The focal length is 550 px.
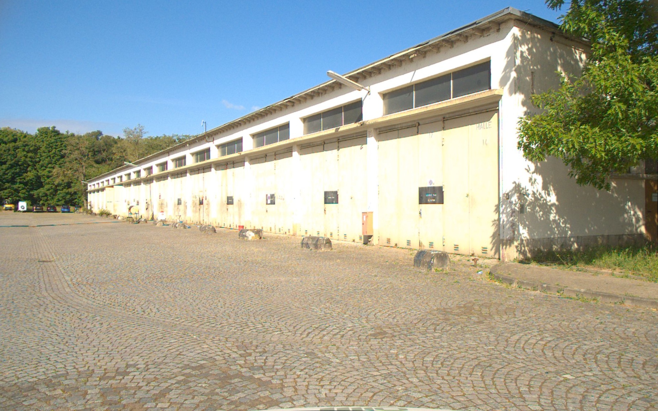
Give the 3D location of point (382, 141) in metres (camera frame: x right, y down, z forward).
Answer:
(1.58, -1.90, 18.10)

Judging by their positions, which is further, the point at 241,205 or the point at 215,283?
the point at 241,205

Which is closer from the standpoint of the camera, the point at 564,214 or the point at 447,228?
the point at 564,214

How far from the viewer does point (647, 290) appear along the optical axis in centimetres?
922

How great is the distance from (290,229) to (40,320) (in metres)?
17.0

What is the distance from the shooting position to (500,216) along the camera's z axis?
13.6 m

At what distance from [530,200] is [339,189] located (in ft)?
28.3

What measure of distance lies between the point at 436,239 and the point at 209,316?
9.20 metres

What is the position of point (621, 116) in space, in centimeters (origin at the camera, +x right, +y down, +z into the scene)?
(468, -134, 901)

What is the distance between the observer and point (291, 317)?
7678 millimetres

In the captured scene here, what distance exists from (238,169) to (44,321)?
2347 centimetres

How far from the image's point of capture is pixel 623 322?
7.38 meters

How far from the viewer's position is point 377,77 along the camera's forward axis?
18.1 meters

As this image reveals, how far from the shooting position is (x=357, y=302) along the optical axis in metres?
8.80

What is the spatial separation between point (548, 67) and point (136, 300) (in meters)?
10.7

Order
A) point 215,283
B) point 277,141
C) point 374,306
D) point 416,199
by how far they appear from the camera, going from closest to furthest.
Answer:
point 374,306 < point 215,283 < point 416,199 < point 277,141

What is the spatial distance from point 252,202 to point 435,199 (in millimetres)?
14659

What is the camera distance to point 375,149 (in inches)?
723

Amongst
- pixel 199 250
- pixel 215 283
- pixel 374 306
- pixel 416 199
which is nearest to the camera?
pixel 374 306

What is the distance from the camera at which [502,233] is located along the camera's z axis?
44.1ft

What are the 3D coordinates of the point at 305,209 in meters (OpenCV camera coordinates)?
(-1.22, 0.29, 23.23)

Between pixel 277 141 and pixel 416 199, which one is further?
pixel 277 141

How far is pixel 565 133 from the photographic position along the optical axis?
34.1 feet
